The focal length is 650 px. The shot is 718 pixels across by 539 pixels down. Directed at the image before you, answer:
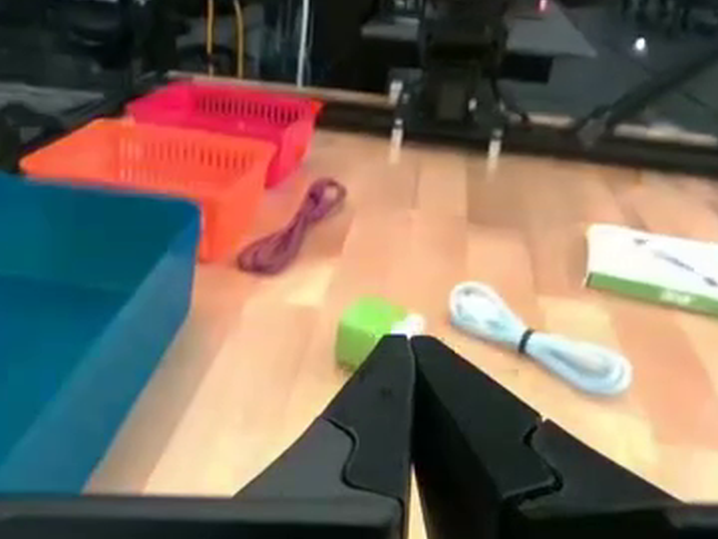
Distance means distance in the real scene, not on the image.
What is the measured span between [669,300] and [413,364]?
417 millimetres

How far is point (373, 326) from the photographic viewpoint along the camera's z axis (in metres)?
0.345

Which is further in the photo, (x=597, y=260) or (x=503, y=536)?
(x=597, y=260)

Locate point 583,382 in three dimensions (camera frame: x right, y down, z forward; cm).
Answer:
(12.3, 6.2, 36.2)

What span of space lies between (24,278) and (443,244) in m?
0.301

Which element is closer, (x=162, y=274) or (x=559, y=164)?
(x=162, y=274)

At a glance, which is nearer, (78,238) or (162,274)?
(162,274)

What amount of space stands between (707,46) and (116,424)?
645 mm

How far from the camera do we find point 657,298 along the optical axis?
0.457 metres

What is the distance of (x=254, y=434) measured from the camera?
31.1 cm

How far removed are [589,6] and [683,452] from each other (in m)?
0.356

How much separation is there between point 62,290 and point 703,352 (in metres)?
0.403

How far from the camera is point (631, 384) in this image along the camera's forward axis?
375mm

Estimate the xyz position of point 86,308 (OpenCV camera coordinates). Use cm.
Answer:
(-16.5, 2.3, 38.4)

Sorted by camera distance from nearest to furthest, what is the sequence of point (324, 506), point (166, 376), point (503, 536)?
point (324, 506)
point (503, 536)
point (166, 376)

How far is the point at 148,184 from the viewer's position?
0.520m

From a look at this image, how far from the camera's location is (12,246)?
397 mm

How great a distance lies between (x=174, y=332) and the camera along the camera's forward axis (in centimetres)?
36.2

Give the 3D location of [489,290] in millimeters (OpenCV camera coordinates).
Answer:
(82, 13, 412)

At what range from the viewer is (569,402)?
0.355m

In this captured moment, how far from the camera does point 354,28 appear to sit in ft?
3.298

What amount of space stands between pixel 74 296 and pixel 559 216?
406mm

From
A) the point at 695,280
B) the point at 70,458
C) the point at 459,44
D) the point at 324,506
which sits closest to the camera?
the point at 324,506
